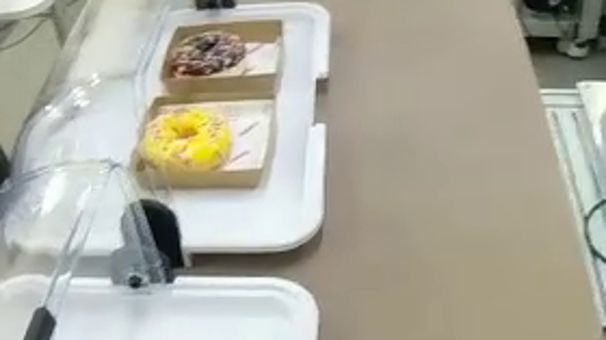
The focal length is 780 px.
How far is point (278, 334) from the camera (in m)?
0.639
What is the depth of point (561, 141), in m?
1.053
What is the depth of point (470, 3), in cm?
103.7
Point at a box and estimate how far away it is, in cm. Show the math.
Position in the image: (254, 76)
Edges: (162, 61), (279, 57)
Size in the image = √((279 − 162)² + (61 − 57)²) = 117 px
True size ≈ 14.2 cm
Depth = focal length × true size / size in the image = 780 × 14.2 / 117 = 94.7 cm
